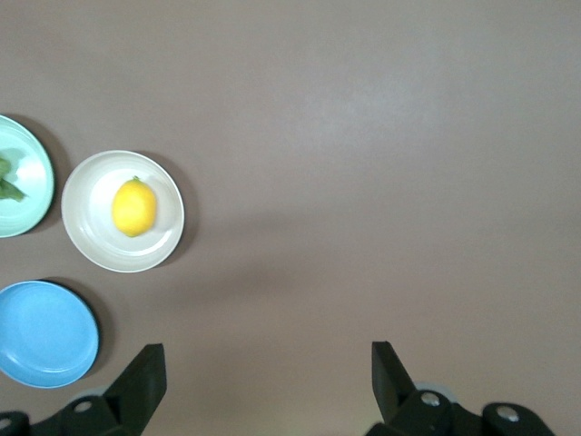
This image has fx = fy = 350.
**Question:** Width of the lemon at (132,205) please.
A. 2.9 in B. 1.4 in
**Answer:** A.

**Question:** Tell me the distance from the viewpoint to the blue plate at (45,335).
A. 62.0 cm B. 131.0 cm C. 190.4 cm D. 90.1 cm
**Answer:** A.

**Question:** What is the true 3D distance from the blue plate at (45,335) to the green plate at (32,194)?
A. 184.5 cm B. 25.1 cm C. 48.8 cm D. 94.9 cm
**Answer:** B.

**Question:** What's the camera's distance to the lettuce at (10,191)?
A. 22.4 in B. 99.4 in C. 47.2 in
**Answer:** A.

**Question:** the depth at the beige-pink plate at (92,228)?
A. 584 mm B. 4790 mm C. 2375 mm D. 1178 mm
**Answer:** A.

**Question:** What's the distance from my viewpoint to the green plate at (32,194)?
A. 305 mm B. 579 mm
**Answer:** B.

